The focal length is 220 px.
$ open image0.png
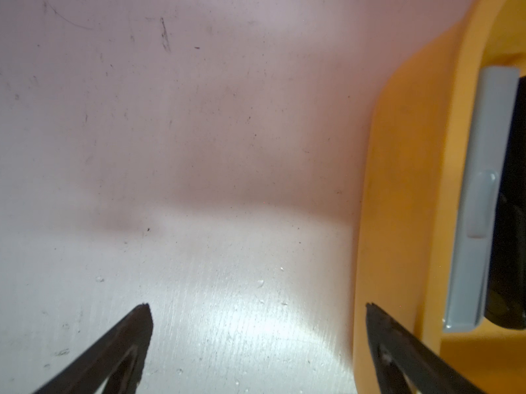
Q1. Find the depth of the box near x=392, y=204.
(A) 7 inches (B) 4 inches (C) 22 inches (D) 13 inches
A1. (B)

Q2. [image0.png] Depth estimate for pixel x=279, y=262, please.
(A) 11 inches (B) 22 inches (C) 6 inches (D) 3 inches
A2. (C)

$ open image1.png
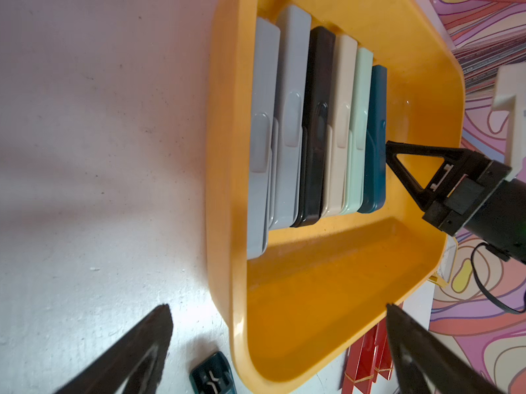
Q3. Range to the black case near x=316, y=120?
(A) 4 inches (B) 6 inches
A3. (B)

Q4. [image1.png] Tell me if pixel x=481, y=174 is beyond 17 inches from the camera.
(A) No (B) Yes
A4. (A)

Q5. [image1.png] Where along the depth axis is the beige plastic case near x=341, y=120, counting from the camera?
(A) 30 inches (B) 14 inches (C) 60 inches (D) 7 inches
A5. (D)

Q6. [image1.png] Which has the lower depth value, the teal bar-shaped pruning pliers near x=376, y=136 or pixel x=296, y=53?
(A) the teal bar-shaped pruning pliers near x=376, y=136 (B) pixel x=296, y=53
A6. (B)

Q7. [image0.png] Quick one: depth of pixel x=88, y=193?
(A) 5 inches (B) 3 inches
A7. (A)

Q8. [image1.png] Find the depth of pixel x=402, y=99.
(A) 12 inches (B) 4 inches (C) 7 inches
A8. (A)

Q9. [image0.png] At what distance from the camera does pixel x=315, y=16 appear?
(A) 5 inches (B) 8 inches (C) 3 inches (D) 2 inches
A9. (A)

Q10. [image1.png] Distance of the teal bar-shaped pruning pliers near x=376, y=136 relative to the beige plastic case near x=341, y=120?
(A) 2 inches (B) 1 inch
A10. (A)

